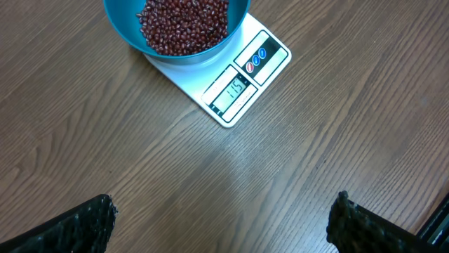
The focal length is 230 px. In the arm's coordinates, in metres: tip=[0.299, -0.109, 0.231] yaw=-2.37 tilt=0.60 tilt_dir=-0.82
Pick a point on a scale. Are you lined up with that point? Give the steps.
Scale: pixel (238, 88)
Where the gripper would land if lowered straight down: (222, 174)
Gap right in the image ≈ 0.022 m
Gap up in the image ≈ 0.123 m
Image right, in the arm's axes = (cos(yaw), sin(yaw)) = (cos(-2.37), sin(-2.37)) = (-0.717, -0.697)
Image up, in the arm's axes = (-sin(yaw), cos(yaw)) = (0.697, -0.717)
Move = gap right * image right + gap up * image up = 0.022 * (-0.717, -0.697) + 0.123 * (0.697, -0.717) = (0.070, -0.104) m
Target = tip + move = (0.299, -0.109) + (0.070, -0.104) = (0.369, -0.213) m
Distance to move = sqrt(0.070^2 + (-0.104)^2) = 0.125 m
Lined up (within 0.02 m)? 0.125 >= 0.02, so no
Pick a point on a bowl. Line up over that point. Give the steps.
Bowl: pixel (123, 28)
Where the gripper would land if lowered straight down: (222, 174)
Gap right in the image ≈ -0.117 m
Gap up in the image ≈ 0.171 m
Image right, in the arm's axes = (cos(yaw), sin(yaw)) = (cos(-2.37), sin(-2.37)) = (-0.717, -0.697)
Image up, in the arm's axes = (-sin(yaw), cos(yaw)) = (0.697, -0.717)
Move = gap right * image right + gap up * image up = -0.117 * (-0.717, -0.697) + 0.171 * (0.697, -0.717) = (0.203, -0.041) m
Target = tip + move = (0.299, -0.109) + (0.203, -0.041) = (0.502, -0.150) m
Distance to move = sqrt(0.203^2 + (-0.041)^2) = 0.207 m
Already lined up (within 0.02 m)? 0.207 >= 0.02, so no
